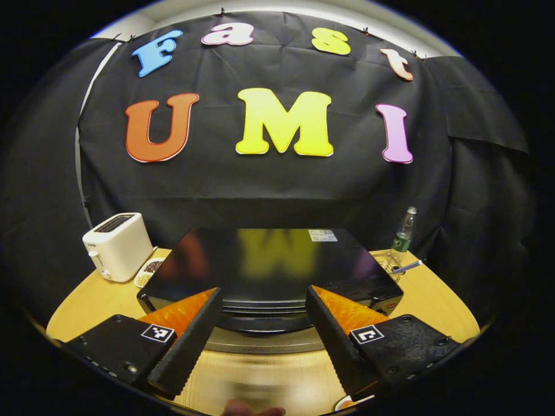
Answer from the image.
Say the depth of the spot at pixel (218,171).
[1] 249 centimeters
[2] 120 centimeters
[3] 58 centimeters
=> 3
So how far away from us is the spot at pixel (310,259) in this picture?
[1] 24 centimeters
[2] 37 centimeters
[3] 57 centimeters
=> 1
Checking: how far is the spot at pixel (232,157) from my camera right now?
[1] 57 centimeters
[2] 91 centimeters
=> 1
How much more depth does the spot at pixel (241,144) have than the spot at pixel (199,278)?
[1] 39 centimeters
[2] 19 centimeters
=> 1
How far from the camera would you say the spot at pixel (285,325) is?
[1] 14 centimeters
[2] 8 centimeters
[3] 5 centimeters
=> 1
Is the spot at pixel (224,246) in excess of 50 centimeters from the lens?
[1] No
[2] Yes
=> 1
